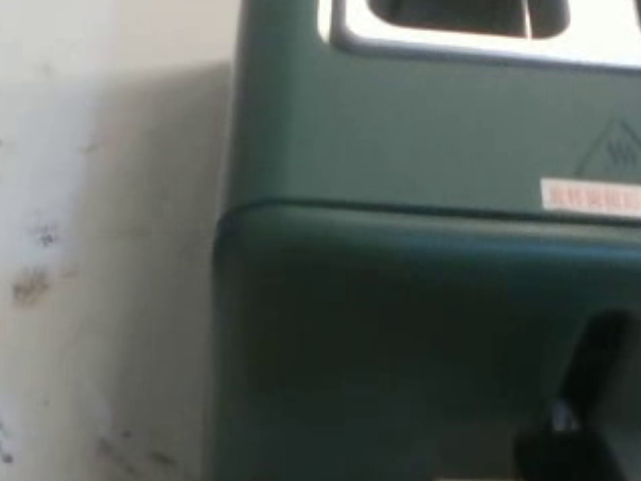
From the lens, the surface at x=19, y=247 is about 37.8 cm away.
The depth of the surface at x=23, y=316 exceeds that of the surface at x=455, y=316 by 16.9 cm.
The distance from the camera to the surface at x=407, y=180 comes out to 18.7 cm.
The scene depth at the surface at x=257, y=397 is 21.3 cm.
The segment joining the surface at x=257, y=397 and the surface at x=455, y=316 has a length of 4.2 cm.
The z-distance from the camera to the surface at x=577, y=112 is 19.8 cm.
